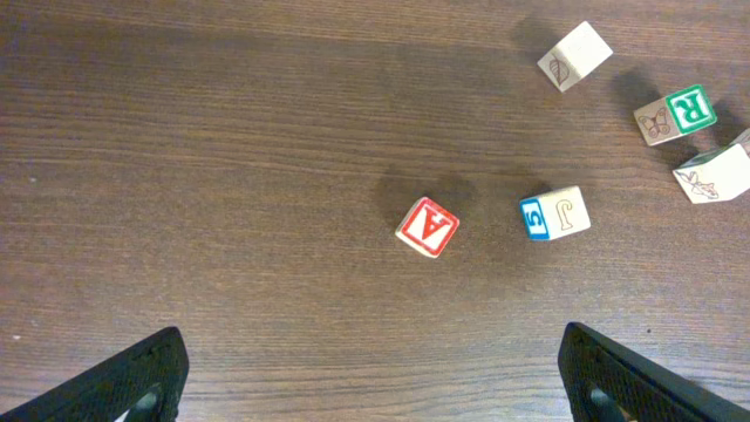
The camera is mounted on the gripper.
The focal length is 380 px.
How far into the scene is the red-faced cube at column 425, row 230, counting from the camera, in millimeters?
about 250 millimeters
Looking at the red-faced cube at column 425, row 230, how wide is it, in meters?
about 0.031 meters
